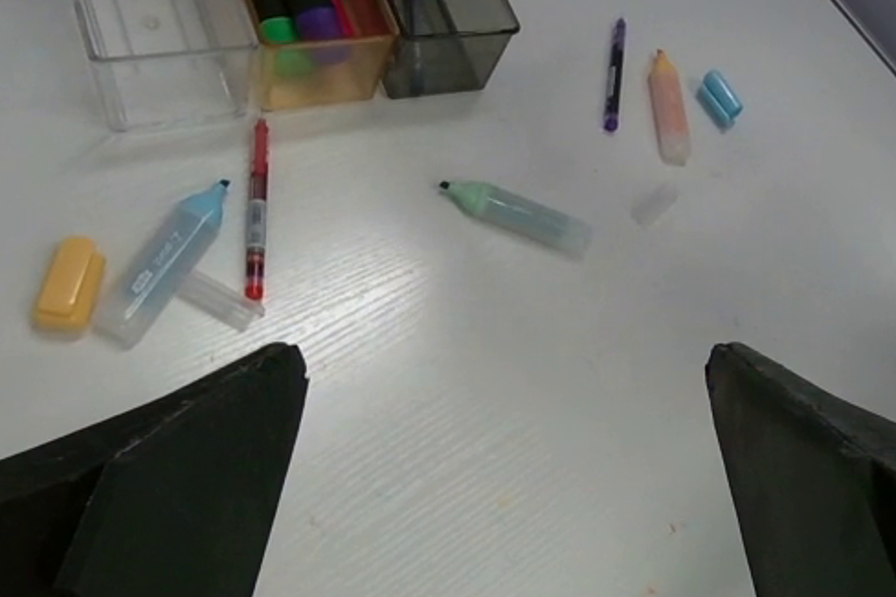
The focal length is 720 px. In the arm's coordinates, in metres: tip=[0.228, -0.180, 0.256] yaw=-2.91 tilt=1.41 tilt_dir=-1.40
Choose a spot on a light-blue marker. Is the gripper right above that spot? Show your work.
Light-blue marker: pixel (145, 287)
Spot straight below the gripper: (350, 541)
Offset right in the picture ≈ -0.115 m
Offset up in the picture ≈ 0.111 m
Picture right, in the arm's axes = (cos(yaw), sin(yaw)) = (cos(-2.91), sin(-2.91)) = (-0.973, -0.230)
Picture up, in the arm's axes = (-sin(yaw), cos(yaw)) = (0.230, -0.973)
Move = offset right * picture right + offset up * picture up = -0.115 * (-0.973, -0.230) + 0.111 * (0.230, -0.973) = (0.137, -0.082) m
Goal = tip + move = (0.228, -0.180) + (0.137, -0.082) = (0.365, -0.262) m
Length of the move = sqrt(0.137^2 + (-0.082)^2) = 0.160 m
Lined up (within 0.02 m)? 0.160 >= 0.02, so no
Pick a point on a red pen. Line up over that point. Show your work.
Red pen: pixel (259, 168)
Spot straight below the gripper: (350, 541)
Offset right in the picture ≈ -0.076 m
Offset up in the picture ≈ 0.197 m
Picture right, in the arm's axes = (cos(yaw), sin(yaw)) = (cos(-2.91), sin(-2.91)) = (-0.973, -0.230)
Picture up, in the arm's axes = (-sin(yaw), cos(yaw)) = (0.230, -0.973)
Move = offset right * picture right + offset up * picture up = -0.076 * (-0.973, -0.230) + 0.197 * (0.230, -0.973) = (0.119, -0.174) m
Goal = tip + move = (0.228, -0.180) + (0.119, -0.174) = (0.347, -0.354) m
Length of the move = sqrt(0.119^2 + (-0.174)^2) = 0.211 m
Lined up to begin with (within 0.02 m)? 0.211 >= 0.02, so no
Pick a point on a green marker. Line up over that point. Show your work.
Green marker: pixel (487, 202)
Spot straight below the gripper: (350, 541)
Offset right in the picture ≈ 0.059 m
Offset up in the picture ≈ 0.204 m
Picture right, in the arm's axes = (cos(yaw), sin(yaw)) = (cos(-2.91), sin(-2.91)) = (-0.973, -0.230)
Picture up, in the arm's axes = (-sin(yaw), cos(yaw)) = (0.230, -0.973)
Move = offset right * picture right + offset up * picture up = 0.059 * (-0.973, -0.230) + 0.204 * (0.230, -0.973) = (-0.010, -0.212) m
Goal = tip + move = (0.228, -0.180) + (-0.010, -0.212) = (0.218, -0.392) m
Length of the move = sqrt((-0.010)^2 + (-0.212)^2) = 0.212 m
Lined up to begin with (within 0.02 m)? 0.212 >= 0.02, so no
